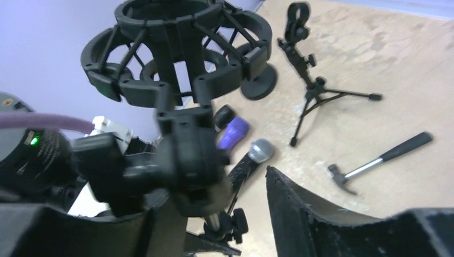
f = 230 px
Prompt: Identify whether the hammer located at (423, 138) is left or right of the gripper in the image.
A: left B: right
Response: B

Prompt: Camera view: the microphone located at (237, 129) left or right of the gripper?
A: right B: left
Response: A

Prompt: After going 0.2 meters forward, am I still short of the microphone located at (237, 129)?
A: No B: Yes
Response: B

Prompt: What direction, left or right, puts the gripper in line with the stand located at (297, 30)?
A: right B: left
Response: A

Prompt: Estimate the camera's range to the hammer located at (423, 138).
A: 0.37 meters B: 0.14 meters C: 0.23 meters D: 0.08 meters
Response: A

